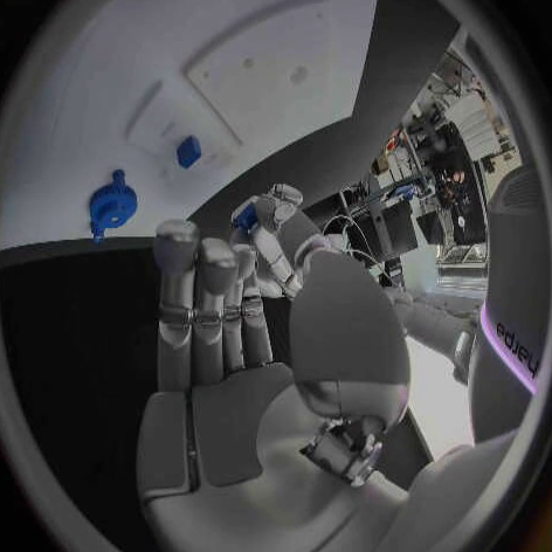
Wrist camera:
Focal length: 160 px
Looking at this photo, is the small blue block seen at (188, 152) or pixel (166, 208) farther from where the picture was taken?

pixel (166, 208)

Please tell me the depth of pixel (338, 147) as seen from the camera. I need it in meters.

0.260

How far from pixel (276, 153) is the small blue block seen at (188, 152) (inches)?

5.6

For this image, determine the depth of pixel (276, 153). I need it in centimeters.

21.5

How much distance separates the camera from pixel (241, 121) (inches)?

5.1

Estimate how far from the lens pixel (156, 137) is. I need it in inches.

3.6

